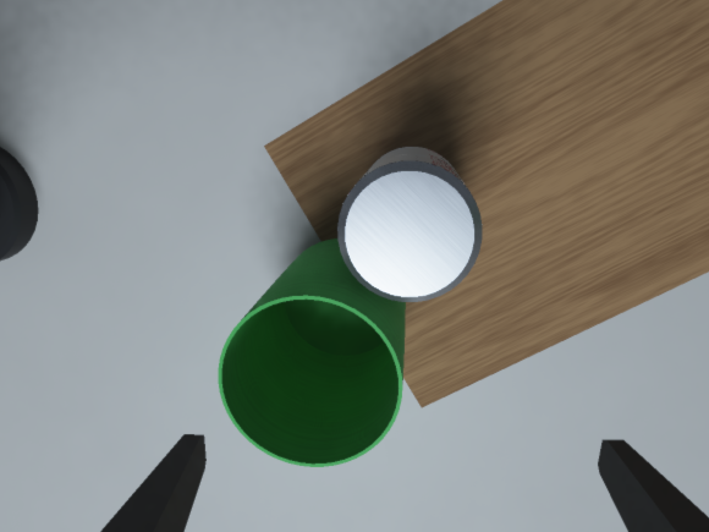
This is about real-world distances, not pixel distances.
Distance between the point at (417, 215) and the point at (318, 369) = 0.166 m
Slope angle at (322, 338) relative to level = 0 degrees
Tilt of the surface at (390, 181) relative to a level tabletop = 1 degree
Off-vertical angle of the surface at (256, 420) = 0 degrees
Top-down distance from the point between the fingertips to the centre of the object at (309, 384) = 0.077 m
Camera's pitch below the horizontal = 73 degrees
